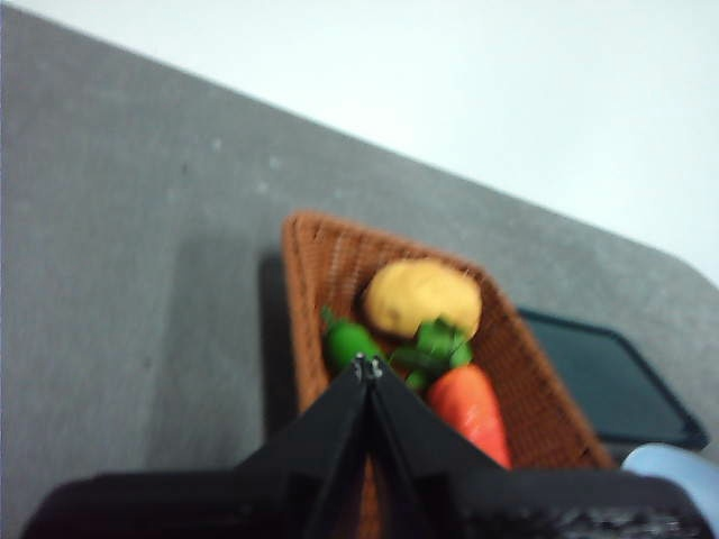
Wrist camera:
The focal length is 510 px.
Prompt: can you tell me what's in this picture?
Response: a dark gripper is over a brown basket holding a yellow potato-like item, a green pepper-like item and an orange-red carrot with a green top, on a grey surface with a dark tray nearby.

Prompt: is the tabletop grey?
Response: yes, it's grey

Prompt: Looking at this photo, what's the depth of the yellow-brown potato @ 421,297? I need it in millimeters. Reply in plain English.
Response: Close to 363 mm.

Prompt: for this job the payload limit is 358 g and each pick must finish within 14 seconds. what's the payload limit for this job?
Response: 358 g

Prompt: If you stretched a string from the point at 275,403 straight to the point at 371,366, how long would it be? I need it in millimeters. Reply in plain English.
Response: Close to 203 mm.

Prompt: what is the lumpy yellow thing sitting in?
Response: the brown basket

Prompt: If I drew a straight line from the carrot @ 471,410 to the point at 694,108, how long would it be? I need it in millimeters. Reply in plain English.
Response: Straight line: 873 mm.

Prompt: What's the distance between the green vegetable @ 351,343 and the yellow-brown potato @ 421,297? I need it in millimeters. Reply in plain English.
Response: It comes to 70 mm.

